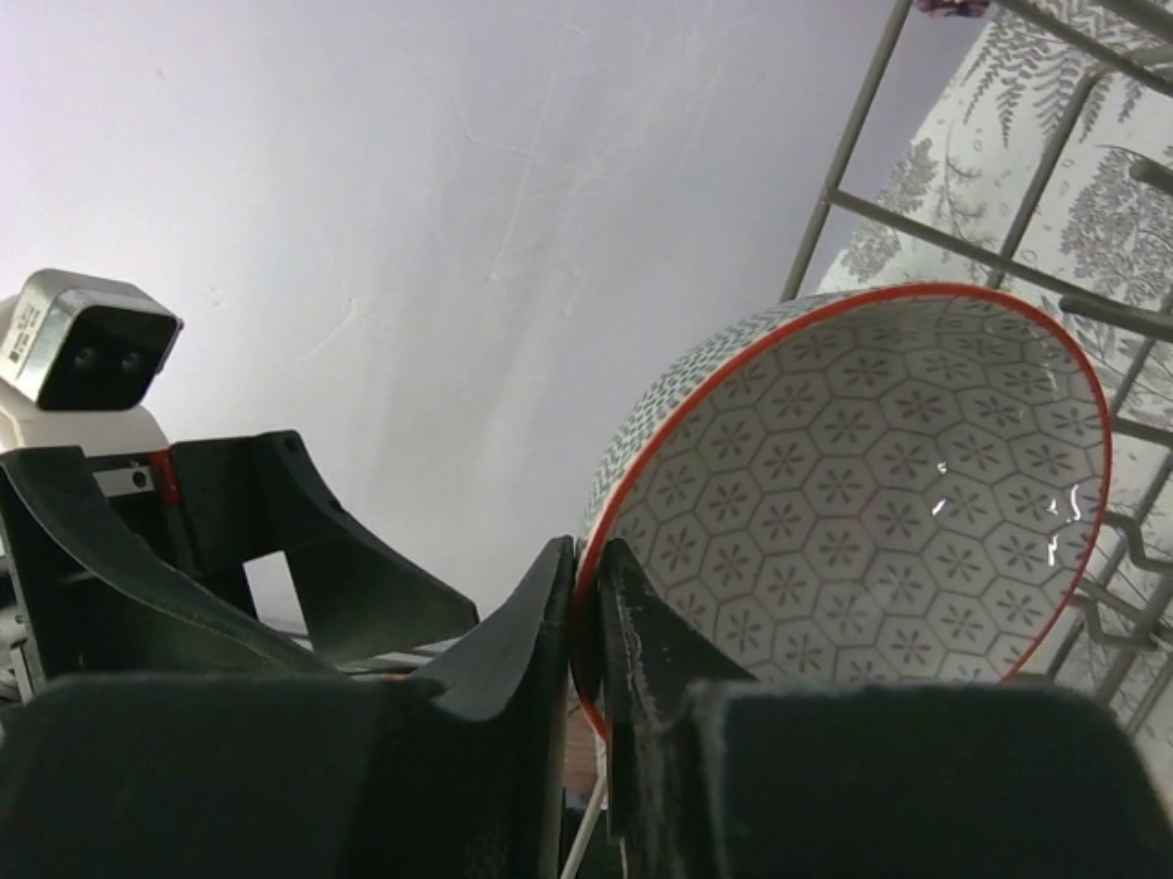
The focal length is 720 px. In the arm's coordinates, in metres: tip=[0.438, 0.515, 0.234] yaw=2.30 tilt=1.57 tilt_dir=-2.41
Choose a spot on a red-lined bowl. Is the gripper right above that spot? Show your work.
Red-lined bowl: pixel (856, 486)
Going straight down, the gripper lands at: (886, 603)
Gap right in the picture ≈ 0.012 m (as if seen from straight overhead; perspective puts the point's pixel left of the landing spot)
Gap up in the picture ≈ 0.023 m
Picture right, in the arm's axes = (cos(yaw), sin(yaw)) = (cos(2.30), sin(2.30)) = (-0.666, 0.746)
Picture up, in the arm's axes = (-sin(yaw), cos(yaw)) = (-0.746, -0.666)
Move = gap right * picture right + gap up * picture up = 0.012 * (-0.666, 0.746) + 0.023 * (-0.746, -0.666) = (-0.025, -0.006) m
New position = tip + move = (0.438, 0.515) + (-0.025, -0.006) = (0.413, 0.509) m
Length of the move = sqrt((-0.025)^2 + (-0.006)^2) = 0.026 m
Lined up (within 0.02 m)? 0.026 >= 0.02, so no
